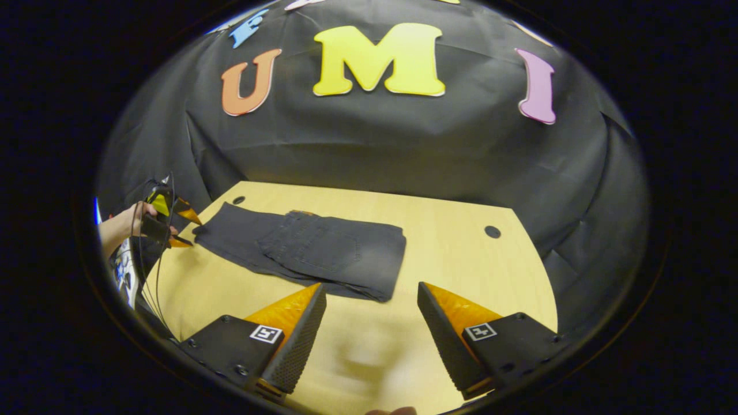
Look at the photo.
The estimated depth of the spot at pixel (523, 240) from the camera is 16.1 inches.
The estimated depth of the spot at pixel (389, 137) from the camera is 19.4 inches.
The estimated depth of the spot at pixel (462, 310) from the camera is 3.7 inches.
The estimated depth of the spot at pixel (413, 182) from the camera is 22.5 inches.
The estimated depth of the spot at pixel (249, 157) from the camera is 23.3 inches.
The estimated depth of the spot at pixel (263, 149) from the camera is 22.7 inches.
